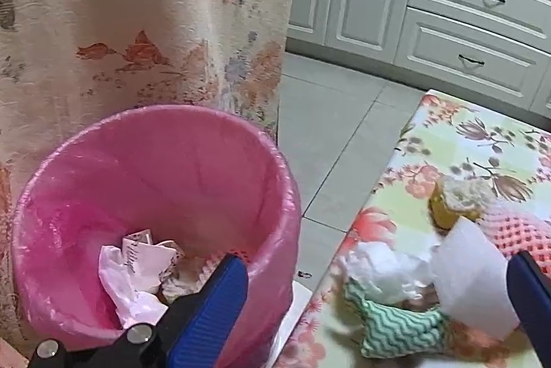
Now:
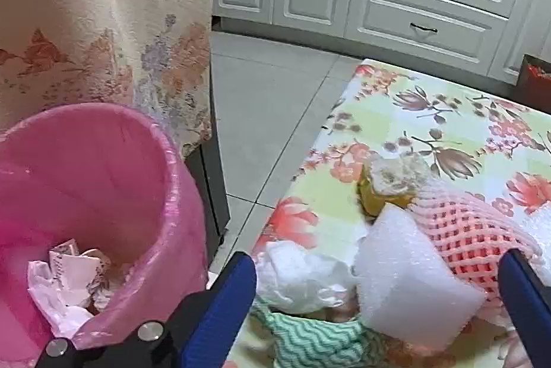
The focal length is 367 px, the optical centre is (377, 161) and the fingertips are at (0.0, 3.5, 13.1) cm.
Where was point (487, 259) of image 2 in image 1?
[545, 263]
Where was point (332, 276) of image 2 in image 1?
[416, 272]
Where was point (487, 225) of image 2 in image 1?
[545, 236]
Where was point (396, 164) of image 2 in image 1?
[464, 185]
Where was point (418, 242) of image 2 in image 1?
[488, 249]
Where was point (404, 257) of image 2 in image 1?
[477, 259]
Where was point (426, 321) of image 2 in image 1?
[488, 317]
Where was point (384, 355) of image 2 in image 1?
[451, 344]
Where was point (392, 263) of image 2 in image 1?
[468, 264]
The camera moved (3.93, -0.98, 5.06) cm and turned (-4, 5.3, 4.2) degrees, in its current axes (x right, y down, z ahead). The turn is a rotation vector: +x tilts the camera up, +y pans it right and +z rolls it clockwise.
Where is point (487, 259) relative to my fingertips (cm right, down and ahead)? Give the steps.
In image 1: (545, 263)
Lens distortion: too large to triangulate
Estimated depth: about 21.4 cm
Right of the camera: about 6.8 cm
Down from the camera: about 6.0 cm
Offset = (right, down, depth) - fingertips = (6.8, 6.0, 21.4) - (0.0, 3.5, 13.1) = (6.8, 2.5, 8.3) cm
Between the fingers? no
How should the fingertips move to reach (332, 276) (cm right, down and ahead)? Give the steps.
In image 1: (416, 272)
Lens distortion: too large to triangulate
Estimated depth: about 23.3 cm
Right of the camera: about -3.0 cm
Down from the camera: about 7.5 cm
Offset = (right, down, depth) - fingertips = (-3.0, 7.5, 23.3) - (0.0, 3.5, 13.1) = (-3.0, 4.0, 10.2) cm
Between the fingers? no
